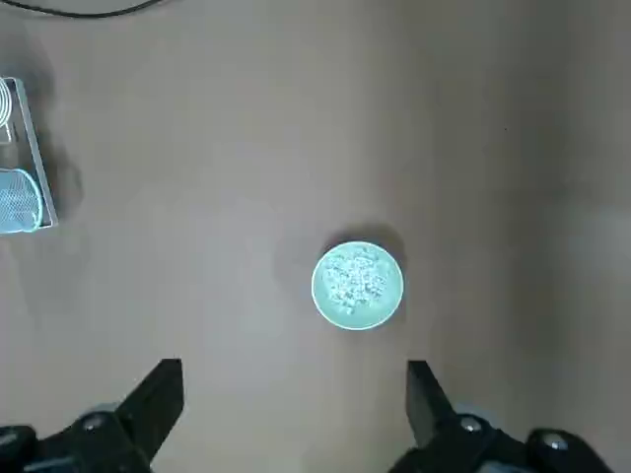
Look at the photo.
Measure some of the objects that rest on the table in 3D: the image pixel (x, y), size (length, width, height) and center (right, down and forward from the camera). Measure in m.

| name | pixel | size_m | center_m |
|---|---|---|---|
| light green bowl | [357, 285] | [0.133, 0.130, 0.042] | [0.063, 0.073, 0.593] |

